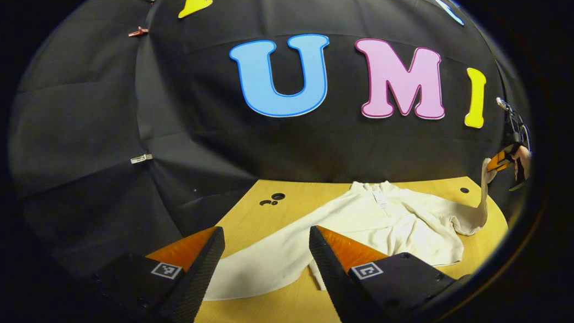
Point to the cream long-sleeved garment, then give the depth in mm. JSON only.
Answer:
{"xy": [389, 219], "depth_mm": 441}

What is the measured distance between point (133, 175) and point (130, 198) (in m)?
0.104

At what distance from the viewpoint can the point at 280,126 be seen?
0.619m

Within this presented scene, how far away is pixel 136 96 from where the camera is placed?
1.540ft

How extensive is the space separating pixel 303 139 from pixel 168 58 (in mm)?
707

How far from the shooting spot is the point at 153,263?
0.200 ft

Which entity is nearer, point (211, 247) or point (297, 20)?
point (211, 247)

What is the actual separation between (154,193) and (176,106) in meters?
0.433

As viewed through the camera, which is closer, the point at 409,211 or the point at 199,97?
the point at 409,211

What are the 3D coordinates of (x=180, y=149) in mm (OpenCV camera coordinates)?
(-455, -51, 649)

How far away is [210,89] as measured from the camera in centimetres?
57.3

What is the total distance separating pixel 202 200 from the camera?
2.384 ft

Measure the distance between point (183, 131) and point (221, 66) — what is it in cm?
35.3

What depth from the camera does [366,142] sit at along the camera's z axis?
0.582 meters

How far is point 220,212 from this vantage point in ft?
2.490

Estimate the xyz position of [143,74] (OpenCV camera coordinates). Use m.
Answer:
(-0.594, -0.415, 0.464)

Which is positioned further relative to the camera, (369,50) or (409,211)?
(409,211)

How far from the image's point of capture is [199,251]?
0.315 ft
